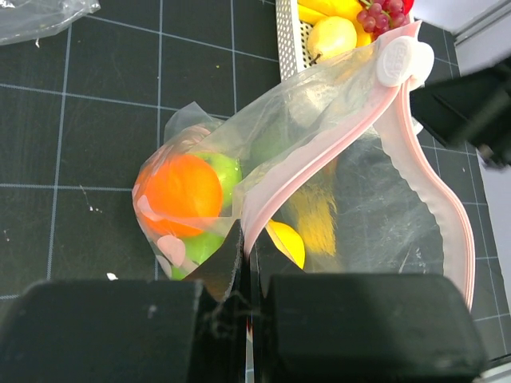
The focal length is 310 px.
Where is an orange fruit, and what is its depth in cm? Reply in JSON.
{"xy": [184, 189], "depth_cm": 27.4}
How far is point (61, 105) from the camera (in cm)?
34.7
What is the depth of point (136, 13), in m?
0.41
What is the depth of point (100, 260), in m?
0.33
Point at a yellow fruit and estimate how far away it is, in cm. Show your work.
Pixel: (332, 37)
Edge pixels: (307, 45), (354, 27)
Size in the image = √((354 - 307)² + (45 - 27)²) = 50 px
True size ≈ 7.5 cm
Depth = focal length × true size / size in the image = 310 × 7.5 / 50 = 46.5 cm
